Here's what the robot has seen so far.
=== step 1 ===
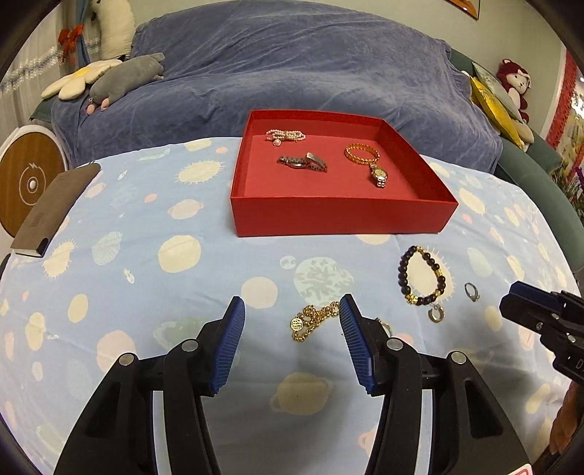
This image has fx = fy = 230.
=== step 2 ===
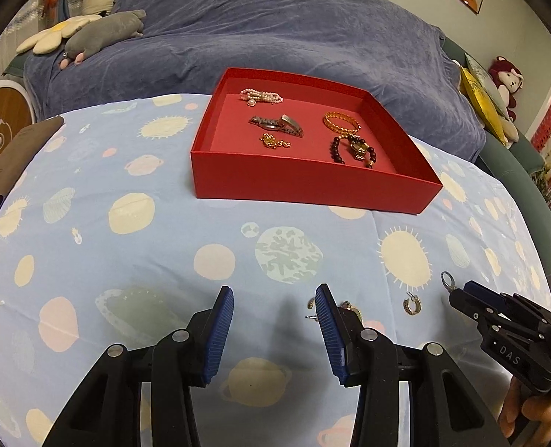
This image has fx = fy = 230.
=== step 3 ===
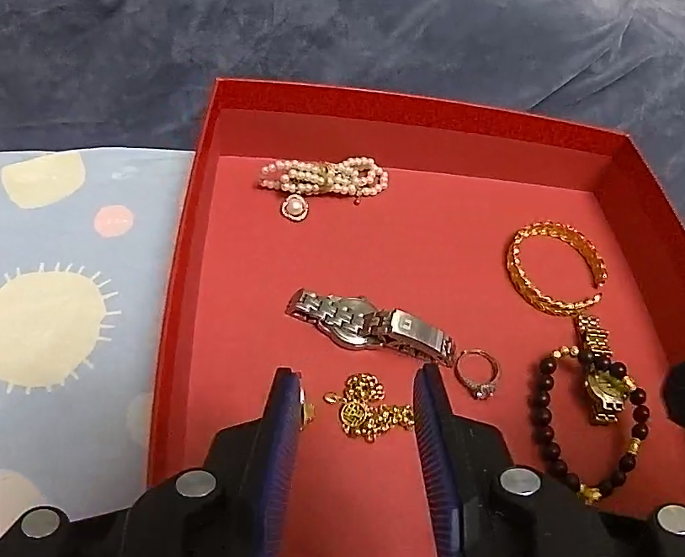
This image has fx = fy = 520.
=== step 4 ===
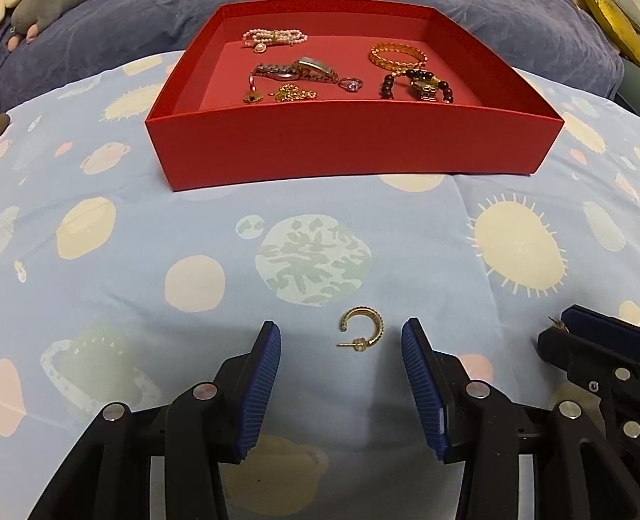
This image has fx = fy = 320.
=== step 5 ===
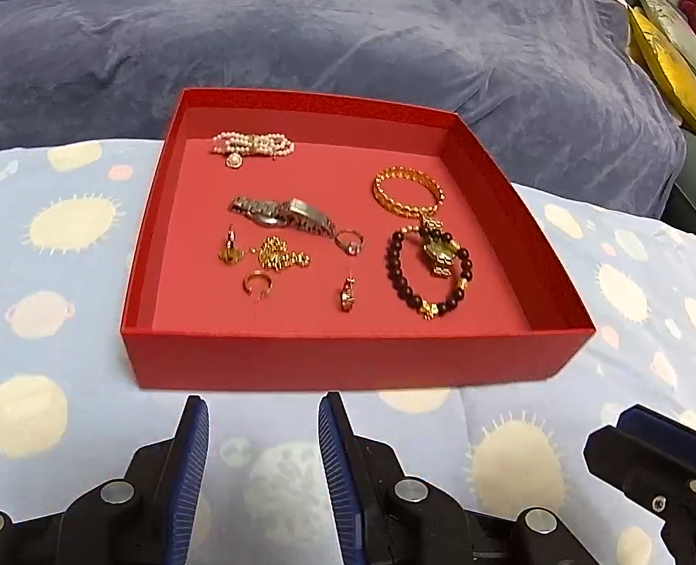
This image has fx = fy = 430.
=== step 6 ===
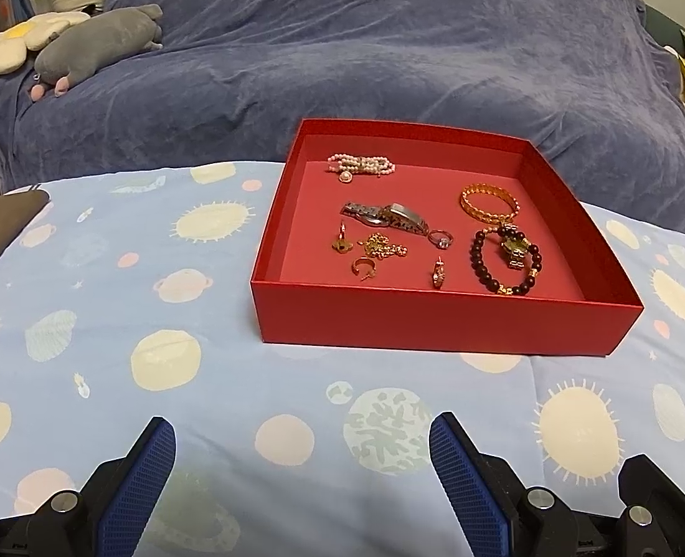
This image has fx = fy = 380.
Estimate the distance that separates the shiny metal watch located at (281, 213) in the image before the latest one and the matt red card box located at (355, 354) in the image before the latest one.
13.0 cm.
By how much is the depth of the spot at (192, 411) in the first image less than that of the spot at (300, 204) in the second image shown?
16.2 cm.
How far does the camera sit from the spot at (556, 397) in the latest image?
20.4 cm.
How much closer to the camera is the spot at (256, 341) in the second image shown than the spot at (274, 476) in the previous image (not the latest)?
4.8 cm.
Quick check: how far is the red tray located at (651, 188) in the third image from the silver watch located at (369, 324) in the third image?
18.0 cm.
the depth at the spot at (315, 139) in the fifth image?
36.9 cm.
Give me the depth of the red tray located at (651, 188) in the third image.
25.3 cm.
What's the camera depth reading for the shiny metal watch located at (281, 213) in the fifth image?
28.4 cm.
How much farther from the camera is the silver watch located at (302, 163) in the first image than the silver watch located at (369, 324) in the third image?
8.3 cm.
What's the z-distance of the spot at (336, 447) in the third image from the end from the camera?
10.6 cm.
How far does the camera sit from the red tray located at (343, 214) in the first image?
20.5 cm.
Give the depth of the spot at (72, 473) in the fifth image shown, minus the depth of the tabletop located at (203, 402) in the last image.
-4.2 cm.
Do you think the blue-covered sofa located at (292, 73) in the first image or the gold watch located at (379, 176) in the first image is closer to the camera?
The gold watch.
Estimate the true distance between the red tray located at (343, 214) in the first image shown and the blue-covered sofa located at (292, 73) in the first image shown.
89.3 cm.
